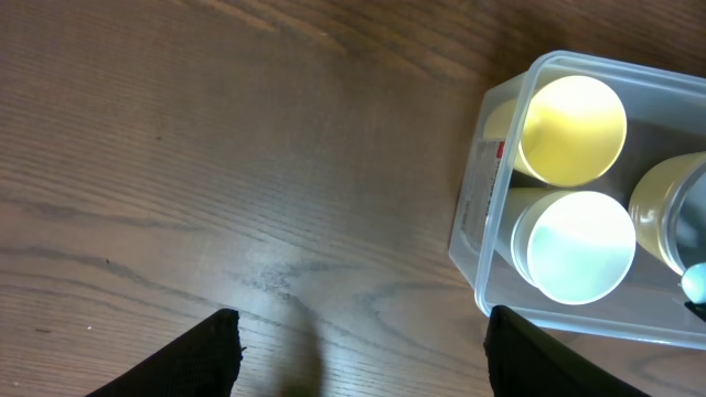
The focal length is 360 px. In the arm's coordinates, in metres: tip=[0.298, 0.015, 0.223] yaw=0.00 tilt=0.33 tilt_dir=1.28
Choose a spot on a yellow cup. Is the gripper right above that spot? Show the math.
Yellow cup: at (575, 130)
Where the gripper would land: (329, 199)
Error right in the image: about 0.192 m
Error up in the image: about 0.062 m
Image right, in the arm's axes = (cos(yaw), sin(yaw)) = (cos(0.00), sin(0.00)) = (1.000, 0.000)
Image up, in the arm's axes = (-sin(yaw), cos(yaw)) = (0.000, 1.000)
Move = error right * image right + error up * image up = 0.192 * (1.000, 0.000) + 0.062 * (0.000, 1.000) = (0.192, 0.062) m
Goal = tip + move = (0.298, 0.015) + (0.192, 0.062) = (0.490, 0.077) m
Length of the move = sqrt(0.192^2 + 0.062^2) = 0.202 m
Lined up (within 0.02 m)? 0.202 >= 0.02, so no
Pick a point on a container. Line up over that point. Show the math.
Container: at (641, 313)
Where the gripper would land: (329, 199)
Error right in the image: about 0.327 m
Error up in the image: about -0.123 m
Image right, in the arm's axes = (cos(yaw), sin(yaw)) = (cos(0.00), sin(0.00)) = (1.000, 0.000)
Image up, in the arm's axes = (-sin(yaw), cos(yaw)) = (0.000, 1.000)
Move = error right * image right + error up * image up = 0.327 * (1.000, 0.000) + (-0.123) * (0.000, 1.000) = (0.327, -0.123) m
Goal = tip + move = (0.298, 0.015) + (0.327, -0.123) = (0.625, -0.108) m
Length of the move = sqrt(0.327^2 + (-0.123)^2) = 0.349 m
Lined up before the move (within 0.02 m)? 0.349 >= 0.02, so no
